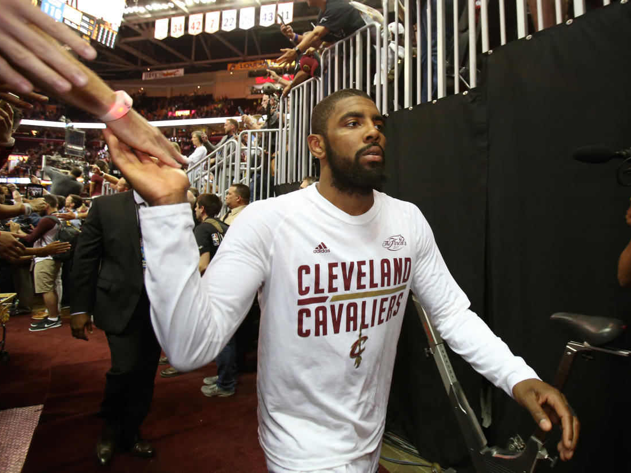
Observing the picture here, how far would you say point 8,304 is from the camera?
4572 millimetres

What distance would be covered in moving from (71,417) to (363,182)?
3.80m

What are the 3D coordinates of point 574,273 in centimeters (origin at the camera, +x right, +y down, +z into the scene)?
(140, 20, 205)

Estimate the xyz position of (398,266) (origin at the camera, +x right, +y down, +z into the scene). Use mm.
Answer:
(334, 121, 1525)

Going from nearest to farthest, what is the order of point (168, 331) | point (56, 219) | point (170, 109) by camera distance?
point (168, 331)
point (56, 219)
point (170, 109)

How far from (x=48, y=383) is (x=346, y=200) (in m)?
4.67

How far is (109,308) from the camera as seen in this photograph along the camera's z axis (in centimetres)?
289

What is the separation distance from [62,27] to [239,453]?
10.5 feet

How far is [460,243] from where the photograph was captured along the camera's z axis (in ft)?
8.96

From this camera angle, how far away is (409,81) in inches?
132

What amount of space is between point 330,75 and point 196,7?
58.5ft

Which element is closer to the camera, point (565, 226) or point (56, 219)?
point (565, 226)

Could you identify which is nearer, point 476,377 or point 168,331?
point 168,331

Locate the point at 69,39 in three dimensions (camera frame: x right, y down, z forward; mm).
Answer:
(-494, -396, 755)

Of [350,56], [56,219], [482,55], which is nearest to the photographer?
[482,55]

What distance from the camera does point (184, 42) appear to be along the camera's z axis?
26311 millimetres

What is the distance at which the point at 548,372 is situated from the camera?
216 centimetres

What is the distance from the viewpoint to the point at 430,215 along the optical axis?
298 centimetres

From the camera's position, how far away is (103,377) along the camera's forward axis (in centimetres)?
455

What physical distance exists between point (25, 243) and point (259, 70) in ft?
82.7

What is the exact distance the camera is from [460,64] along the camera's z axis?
3277 millimetres

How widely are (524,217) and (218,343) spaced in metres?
2.01
